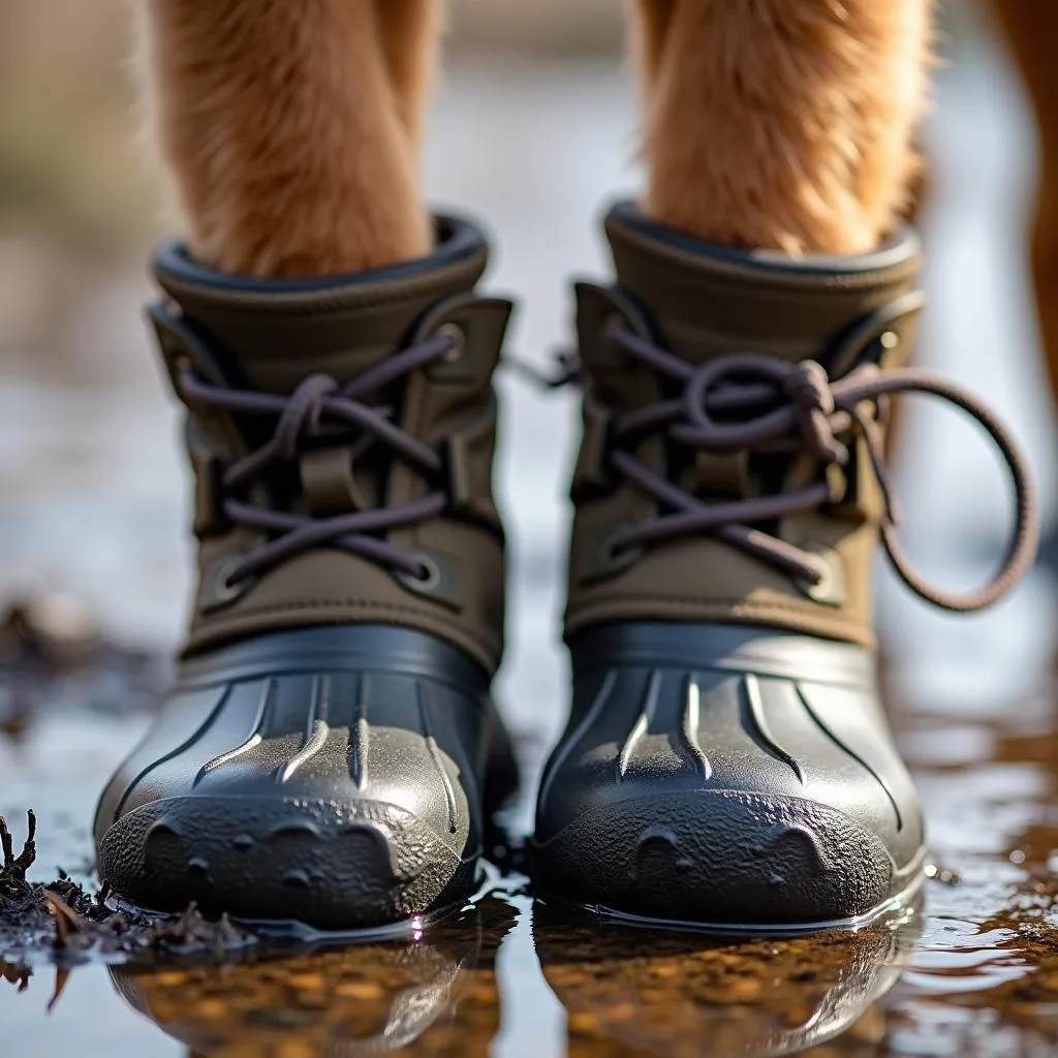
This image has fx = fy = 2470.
What's the actual width across the duck boot @ (740, 586)?
The duck boot @ (740, 586) is roughly 8.2cm across.
Please, the length of the duck boot @ (740, 586)?
Physically, the duck boot @ (740, 586) is about 13.1cm in length.
How far does the camera sit from the padded boot collar @ (318, 309)?
From where the picture was taken, the padded boot collar @ (318, 309) is about 47.5cm away.
